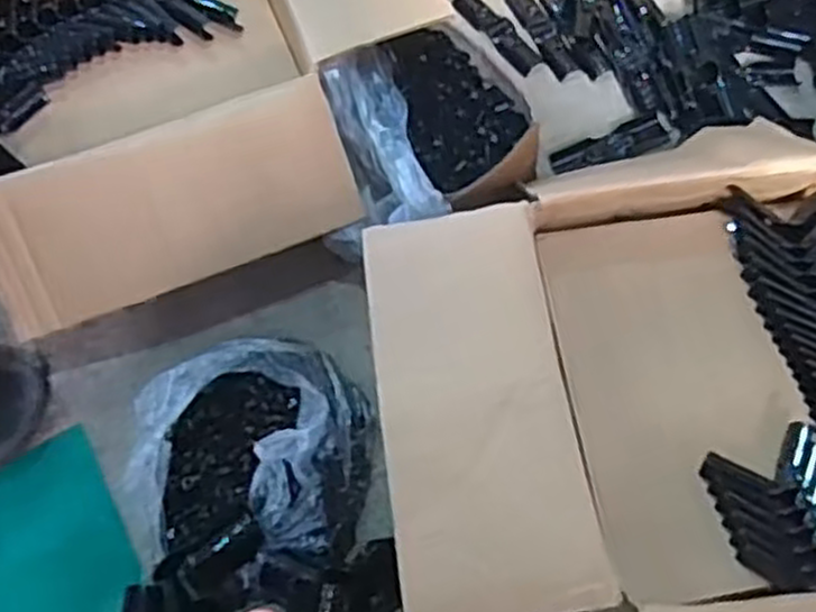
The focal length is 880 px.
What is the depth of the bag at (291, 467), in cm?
70.5
